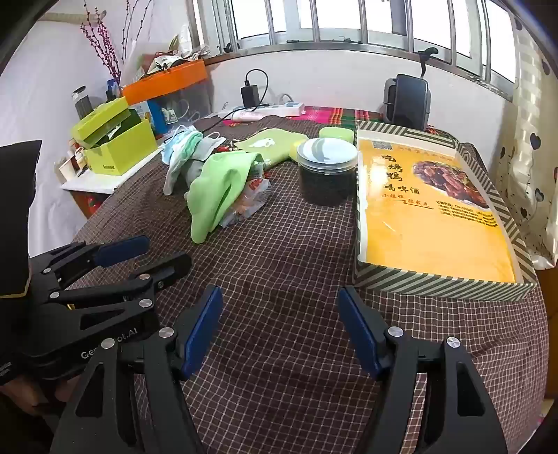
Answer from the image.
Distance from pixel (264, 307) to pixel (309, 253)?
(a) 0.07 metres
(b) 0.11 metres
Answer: a
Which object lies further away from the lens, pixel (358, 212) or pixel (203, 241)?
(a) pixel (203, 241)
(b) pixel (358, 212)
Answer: a
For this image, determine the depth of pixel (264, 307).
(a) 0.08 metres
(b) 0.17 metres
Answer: b
